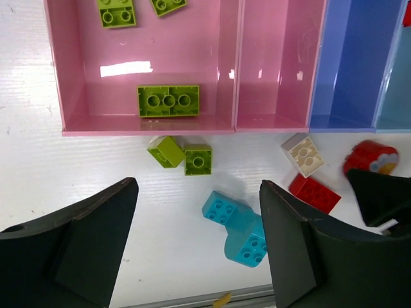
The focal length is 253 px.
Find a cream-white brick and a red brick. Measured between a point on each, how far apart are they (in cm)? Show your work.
Cream-white brick: pixel (303, 154), depth ≈ 31.1 cm
Red brick: pixel (315, 192), depth ≈ 33.2 cm
Offset across the image ≈ 5.6 cm
Depth offset = 33.2 − 31.1 = 2.1 cm
Distance = √(offset across the image² + depth offset²) = √(5.6² + 2.1²) = 6.0 cm
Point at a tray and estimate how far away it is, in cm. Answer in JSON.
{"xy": [148, 126], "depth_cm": 23.1}
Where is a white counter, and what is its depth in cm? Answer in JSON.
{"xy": [95, 167], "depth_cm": 29.6}
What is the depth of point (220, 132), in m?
0.229
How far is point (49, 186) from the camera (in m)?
0.294
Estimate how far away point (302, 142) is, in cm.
30.4
